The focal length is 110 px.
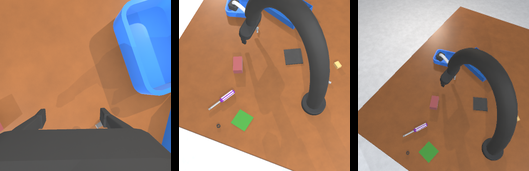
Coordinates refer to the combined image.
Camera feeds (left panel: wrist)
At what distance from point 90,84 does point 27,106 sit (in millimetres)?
108

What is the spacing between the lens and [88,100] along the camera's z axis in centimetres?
17.5

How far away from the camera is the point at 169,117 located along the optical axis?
19.5 cm

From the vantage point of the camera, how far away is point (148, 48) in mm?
190

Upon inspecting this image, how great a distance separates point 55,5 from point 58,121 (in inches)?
7.49

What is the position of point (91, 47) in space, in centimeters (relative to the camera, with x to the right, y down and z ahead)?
(0.9, -6.3, 17.8)

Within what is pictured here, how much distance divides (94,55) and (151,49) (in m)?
0.098

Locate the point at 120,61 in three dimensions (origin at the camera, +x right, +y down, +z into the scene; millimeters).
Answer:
(59, -40, 185)

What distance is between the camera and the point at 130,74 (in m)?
0.183

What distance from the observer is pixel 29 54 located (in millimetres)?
161

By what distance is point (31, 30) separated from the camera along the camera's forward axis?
0.533 ft

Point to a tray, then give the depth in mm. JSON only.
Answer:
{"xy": [154, 44], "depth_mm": 192}

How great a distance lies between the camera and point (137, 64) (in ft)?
0.525

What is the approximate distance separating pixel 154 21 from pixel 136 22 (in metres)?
0.033

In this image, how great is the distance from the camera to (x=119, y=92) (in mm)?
184
